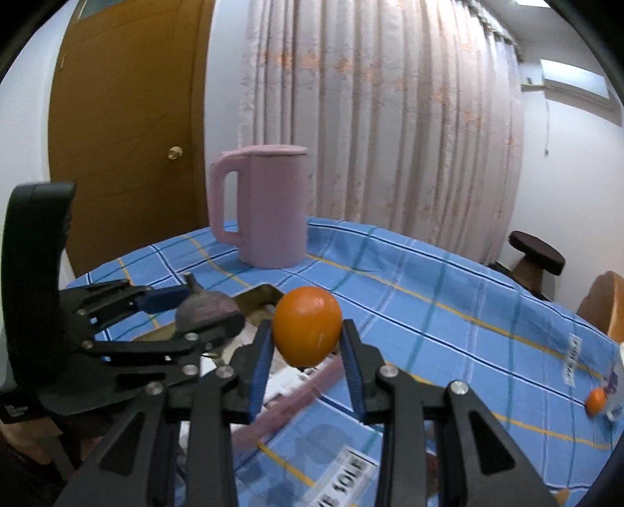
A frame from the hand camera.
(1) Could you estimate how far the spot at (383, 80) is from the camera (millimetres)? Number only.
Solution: 901
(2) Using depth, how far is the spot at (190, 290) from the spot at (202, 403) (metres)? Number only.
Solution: 0.12
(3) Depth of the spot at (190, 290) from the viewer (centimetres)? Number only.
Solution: 16
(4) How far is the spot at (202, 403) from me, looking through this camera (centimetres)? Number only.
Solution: 6
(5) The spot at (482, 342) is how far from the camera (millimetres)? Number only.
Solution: 268
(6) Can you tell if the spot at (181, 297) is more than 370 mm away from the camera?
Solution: no
